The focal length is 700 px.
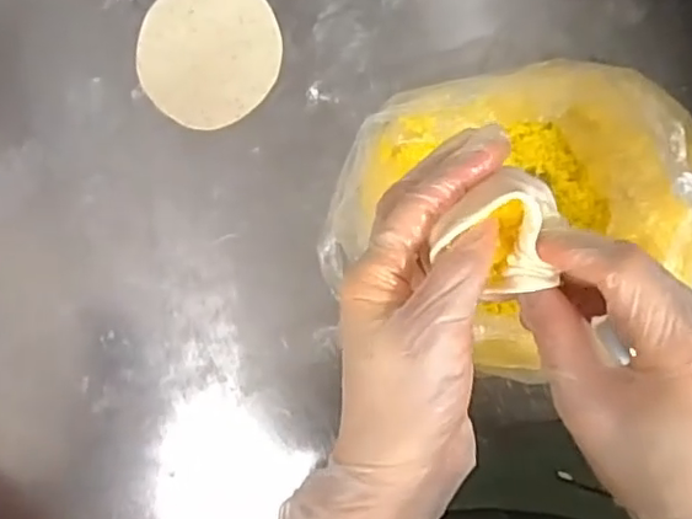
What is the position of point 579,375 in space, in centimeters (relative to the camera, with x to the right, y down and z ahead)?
(9.1, 4.5, 28.8)

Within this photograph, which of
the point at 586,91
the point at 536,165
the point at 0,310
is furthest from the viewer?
the point at 0,310

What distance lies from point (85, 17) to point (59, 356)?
0.30 m

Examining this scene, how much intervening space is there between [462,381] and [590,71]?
27.1 centimetres

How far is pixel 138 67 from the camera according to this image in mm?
580

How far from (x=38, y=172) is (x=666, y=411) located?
526 mm

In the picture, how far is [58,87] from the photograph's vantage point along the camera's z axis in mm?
586

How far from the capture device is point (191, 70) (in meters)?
0.58

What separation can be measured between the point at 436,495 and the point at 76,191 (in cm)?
43.6

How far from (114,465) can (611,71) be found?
0.51 m

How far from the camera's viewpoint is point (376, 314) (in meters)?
0.29

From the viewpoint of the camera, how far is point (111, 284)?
0.60 m

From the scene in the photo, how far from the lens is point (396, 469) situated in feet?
0.92

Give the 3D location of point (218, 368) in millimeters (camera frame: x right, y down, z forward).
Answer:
(-110, 91, 597)

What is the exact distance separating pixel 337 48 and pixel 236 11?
91 mm

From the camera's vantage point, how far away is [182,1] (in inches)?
22.59

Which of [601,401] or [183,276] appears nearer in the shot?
[601,401]

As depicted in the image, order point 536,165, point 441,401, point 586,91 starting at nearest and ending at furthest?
point 441,401, point 586,91, point 536,165

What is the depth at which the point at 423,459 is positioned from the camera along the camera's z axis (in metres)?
0.28

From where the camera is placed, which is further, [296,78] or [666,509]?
[296,78]

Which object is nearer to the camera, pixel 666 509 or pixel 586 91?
pixel 666 509

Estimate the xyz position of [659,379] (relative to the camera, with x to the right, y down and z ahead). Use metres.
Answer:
(0.113, 0.043, 0.267)

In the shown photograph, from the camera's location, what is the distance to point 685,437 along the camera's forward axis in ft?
0.90
